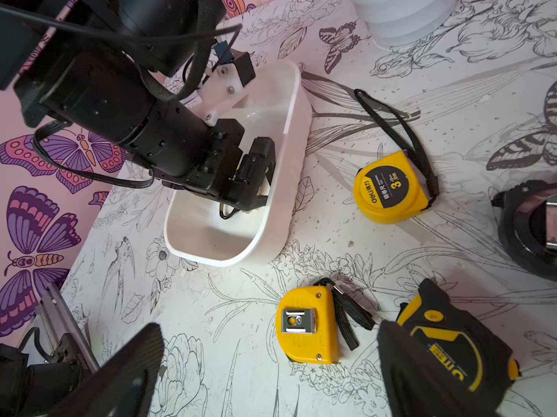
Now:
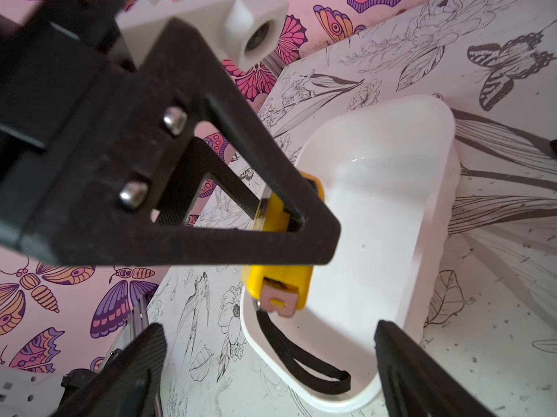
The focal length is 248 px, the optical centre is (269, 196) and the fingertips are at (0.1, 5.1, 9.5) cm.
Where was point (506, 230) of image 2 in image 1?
[334, 145]
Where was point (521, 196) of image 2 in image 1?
[341, 124]
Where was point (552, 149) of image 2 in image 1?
[355, 95]
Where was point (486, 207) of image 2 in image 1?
[325, 134]
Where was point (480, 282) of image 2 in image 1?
[322, 179]
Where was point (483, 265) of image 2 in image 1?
[323, 169]
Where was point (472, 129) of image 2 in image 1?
[320, 86]
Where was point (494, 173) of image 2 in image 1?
[330, 113]
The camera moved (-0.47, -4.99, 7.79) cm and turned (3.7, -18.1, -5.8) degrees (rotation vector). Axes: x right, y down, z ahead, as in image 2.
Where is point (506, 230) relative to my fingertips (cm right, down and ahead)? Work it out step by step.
In image 1: (334, 145)
Lens distortion: small
Without the rotation = (334, 145) rotated by (-3.7, 18.1, 5.8) degrees = (432, 167)
Disparity in x = 432 - 506 = -74 px
Pixels from centre = 432 - 269 = 163 px
Depth = (focal length * move right - pixels from centre * move ahead) / disparity = (248 * (-0.47) - 163 * 7.79) / (-74) = (-116.56 - 1269.77) / (-74) = -1386.33 / (-74) = 18.7 cm
Right of the camera ~ 17.9 cm
Down from the camera ~ 2.4 cm
Offset = (right, down, depth) - fingertips = (17.9, 2.4, 18.7) - (0.1, 5.1, 9.5) = (17.8, -2.7, 9.2) cm
Is that point where the fingertips would close? no
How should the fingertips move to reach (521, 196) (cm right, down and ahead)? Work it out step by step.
In image 1: (341, 124)
Lens distortion: small
Without the rotation = (341, 124) rotated by (-3.7, 18.1, 5.8) degrees = (443, 144)
Disparity in x = 443 - 521 = -78 px
Pixels from centre = 443 - 269 = 174 px
Depth = (focal length * move right - pixels from centre * move ahead) / disparity = (248 * (-0.47) - 174 * 7.79) / (-78) = (-116.56 - 1355.46) / (-78) = -1472.02 / (-78) = 18.9 cm
Right of the camera = (x - centre x) * depth / focal length = (521 - 269) * 18.9 / 248 = 19.2 cm
Down from the camera = (y - centre y) * depth / focal length = (196 - 196) * 18.9 / 248 = 0.0 cm
Offset = (right, down, depth) - fingertips = (19.2, 0.0, 18.9) - (0.1, 5.1, 9.5) = (19.1, -5.1, 9.4) cm
Is that point where the fingertips would close? no
